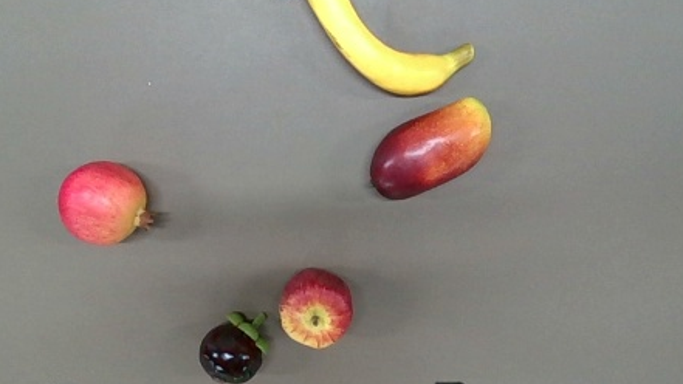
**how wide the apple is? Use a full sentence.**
Width-wise, the apple comes in at 6.8 centimetres.

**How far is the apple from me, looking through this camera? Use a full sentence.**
Looking through the camera, the apple is about 54.6 centimetres away.

